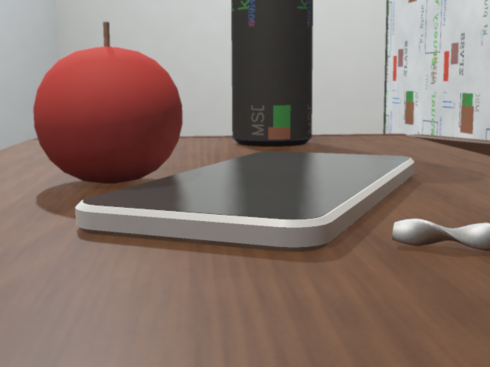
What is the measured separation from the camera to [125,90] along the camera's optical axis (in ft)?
0.855

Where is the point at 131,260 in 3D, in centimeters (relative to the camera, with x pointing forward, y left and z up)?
(16.5, 2.7, -1.8)

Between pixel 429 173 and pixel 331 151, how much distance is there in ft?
0.354

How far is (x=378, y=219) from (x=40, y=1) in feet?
12.901

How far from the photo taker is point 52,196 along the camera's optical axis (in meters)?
0.256

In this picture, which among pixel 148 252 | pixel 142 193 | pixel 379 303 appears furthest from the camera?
pixel 142 193

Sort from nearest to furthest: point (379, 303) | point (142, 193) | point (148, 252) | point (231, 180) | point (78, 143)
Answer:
point (379, 303) < point (148, 252) < point (142, 193) < point (231, 180) < point (78, 143)

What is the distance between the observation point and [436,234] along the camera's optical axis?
0.174m

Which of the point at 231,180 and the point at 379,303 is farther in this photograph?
the point at 231,180

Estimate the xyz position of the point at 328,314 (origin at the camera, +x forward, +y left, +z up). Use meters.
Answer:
(0.126, -0.015, -0.024)

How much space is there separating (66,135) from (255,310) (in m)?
0.155

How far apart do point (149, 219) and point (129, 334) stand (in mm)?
69

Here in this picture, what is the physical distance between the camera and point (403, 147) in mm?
430

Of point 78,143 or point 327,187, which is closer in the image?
point 327,187

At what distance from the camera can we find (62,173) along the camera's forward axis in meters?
0.319

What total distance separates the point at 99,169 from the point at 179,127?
37 mm

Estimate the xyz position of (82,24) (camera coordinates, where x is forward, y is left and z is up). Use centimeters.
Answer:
(387.3, 91.0, 88.8)

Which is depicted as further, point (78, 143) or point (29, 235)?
point (78, 143)

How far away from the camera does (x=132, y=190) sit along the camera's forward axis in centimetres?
21.7

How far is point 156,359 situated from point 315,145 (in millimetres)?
350

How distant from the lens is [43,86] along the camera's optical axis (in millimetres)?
270

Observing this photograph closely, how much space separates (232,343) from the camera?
0.113 m

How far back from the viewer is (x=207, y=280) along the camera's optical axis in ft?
0.485
